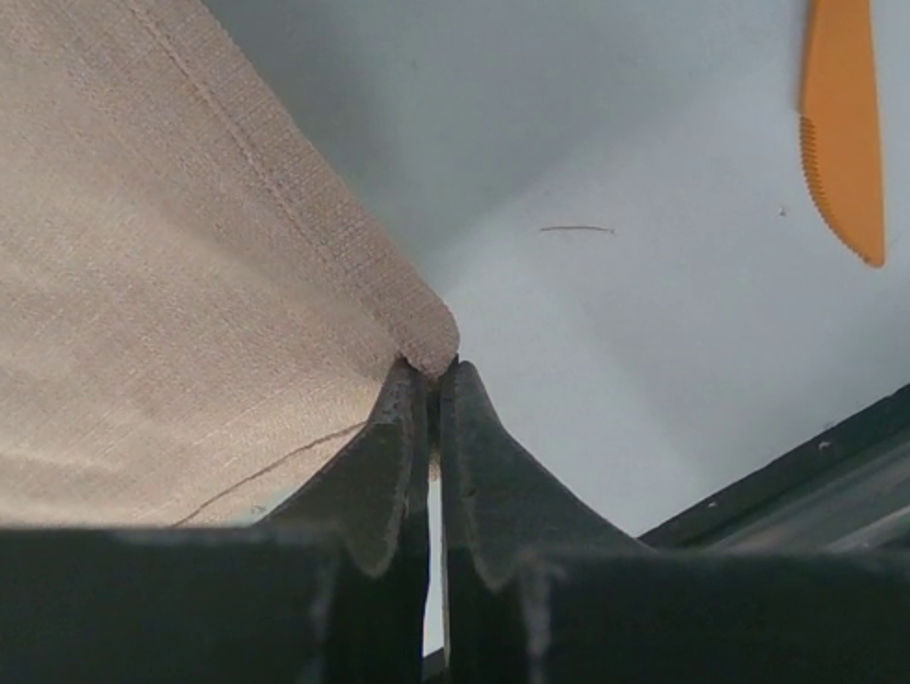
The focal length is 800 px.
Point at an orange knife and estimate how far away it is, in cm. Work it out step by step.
Position in the image: (840, 114)
Edge pixels: (805, 58), (874, 54)
Size in pixels = sqrt((874 - 805)^2 + (58 - 54)^2) = 69 px
True size: about 1.2 cm
Distance = focal length * true size / size in pixels = 800 * 1.2 / 69 = 13.9 cm
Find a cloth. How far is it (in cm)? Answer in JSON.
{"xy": [41, 303], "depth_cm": 17.9}
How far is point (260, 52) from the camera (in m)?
0.161
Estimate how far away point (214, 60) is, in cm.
14.5
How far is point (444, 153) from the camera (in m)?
0.167
